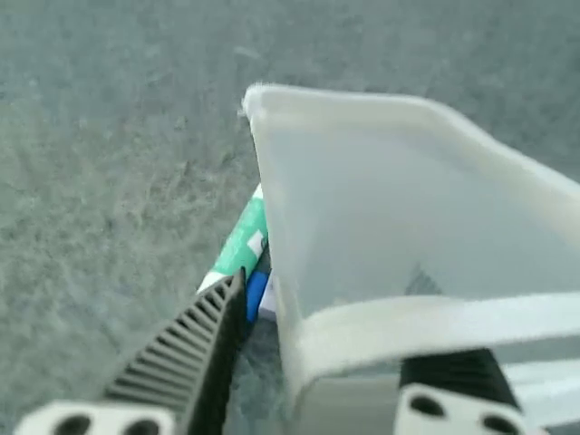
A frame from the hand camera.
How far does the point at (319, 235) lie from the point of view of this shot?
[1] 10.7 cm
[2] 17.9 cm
[2]
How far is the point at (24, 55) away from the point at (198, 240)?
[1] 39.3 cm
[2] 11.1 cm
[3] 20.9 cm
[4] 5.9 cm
[3]
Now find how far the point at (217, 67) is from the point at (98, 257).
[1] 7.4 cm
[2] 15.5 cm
[2]
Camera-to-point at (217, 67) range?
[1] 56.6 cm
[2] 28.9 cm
[2]
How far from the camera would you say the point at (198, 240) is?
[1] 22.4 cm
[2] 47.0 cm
[1]
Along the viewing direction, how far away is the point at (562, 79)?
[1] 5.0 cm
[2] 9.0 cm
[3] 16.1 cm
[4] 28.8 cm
[4]
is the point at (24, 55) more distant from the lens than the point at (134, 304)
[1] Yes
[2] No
[1]
